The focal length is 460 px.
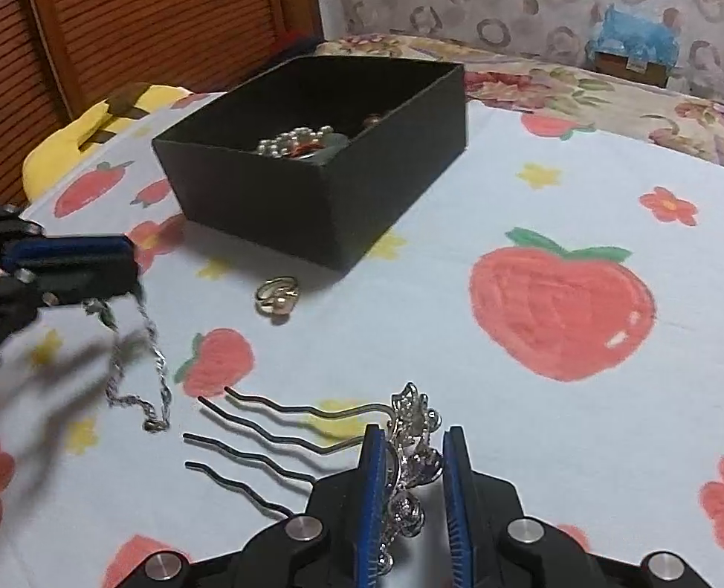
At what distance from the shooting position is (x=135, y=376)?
0.186 meters

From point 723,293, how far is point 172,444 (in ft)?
0.802

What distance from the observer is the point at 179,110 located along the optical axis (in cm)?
43.9

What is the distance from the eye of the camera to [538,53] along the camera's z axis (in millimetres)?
1746

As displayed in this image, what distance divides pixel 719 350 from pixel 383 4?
7.574ft

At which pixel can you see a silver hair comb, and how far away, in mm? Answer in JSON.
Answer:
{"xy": [413, 460], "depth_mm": 122}

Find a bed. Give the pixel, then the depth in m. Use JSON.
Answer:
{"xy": [566, 73], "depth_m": 1.083}

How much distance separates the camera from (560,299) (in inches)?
6.89

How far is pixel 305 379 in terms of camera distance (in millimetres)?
169

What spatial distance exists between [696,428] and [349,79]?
0.893 feet

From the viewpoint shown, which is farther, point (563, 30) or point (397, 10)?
point (397, 10)

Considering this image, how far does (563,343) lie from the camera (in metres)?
0.160

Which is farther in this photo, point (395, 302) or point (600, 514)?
point (395, 302)

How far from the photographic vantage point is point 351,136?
30.0 cm

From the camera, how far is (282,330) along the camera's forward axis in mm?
189

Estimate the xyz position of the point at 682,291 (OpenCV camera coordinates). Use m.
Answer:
(0.140, -0.004, 0.166)

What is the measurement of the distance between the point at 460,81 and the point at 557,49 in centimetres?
192.8

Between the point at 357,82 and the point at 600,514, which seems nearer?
the point at 600,514

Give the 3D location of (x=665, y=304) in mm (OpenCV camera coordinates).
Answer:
(128, 2, 163)
